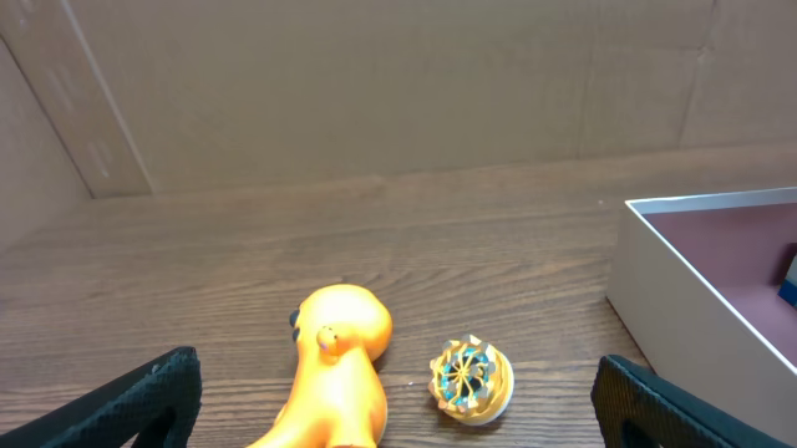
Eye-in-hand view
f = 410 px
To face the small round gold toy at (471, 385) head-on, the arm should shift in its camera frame down.
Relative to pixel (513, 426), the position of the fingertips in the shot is higher.
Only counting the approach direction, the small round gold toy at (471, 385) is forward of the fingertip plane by 11 cm.
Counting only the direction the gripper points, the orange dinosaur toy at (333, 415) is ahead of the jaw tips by 7 cm.
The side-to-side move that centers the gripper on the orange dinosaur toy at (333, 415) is 3 cm to the left.
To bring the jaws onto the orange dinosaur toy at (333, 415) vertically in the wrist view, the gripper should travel 10 cm down.
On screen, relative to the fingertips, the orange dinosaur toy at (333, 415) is lower.
